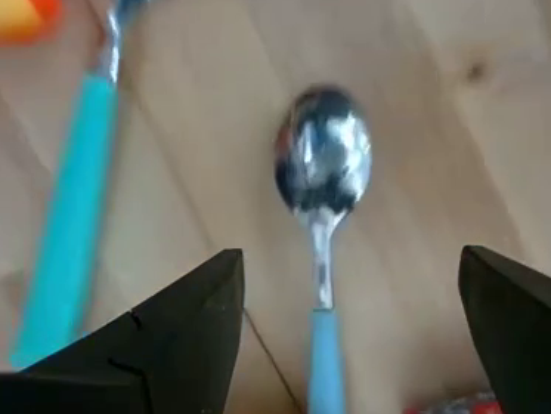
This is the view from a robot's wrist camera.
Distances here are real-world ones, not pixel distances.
**Please compute the straight-line distance between point [461, 377] and point [152, 136].**
As the crow flies, point [461, 377] to point [152, 136] is 135 mm.

**ok so point [541, 367] and point [272, 215], which one is further away from the camera in this shot**
Of point [541, 367] and point [272, 215], the camera is farther from point [272, 215].

**Is point [219, 9] at less than 300 mm from the camera? (Y/N)**
Y

**Quick one: depth of point [315, 252]?**
The camera is separated from point [315, 252] by 156 mm.

**I want to know how far point [99, 154] is from the camera.**
Point [99, 154] has a depth from the camera of 165 mm.

**what is distance of point [461, 377] to the camera**
In camera coordinates, point [461, 377] has a depth of 163 mm.

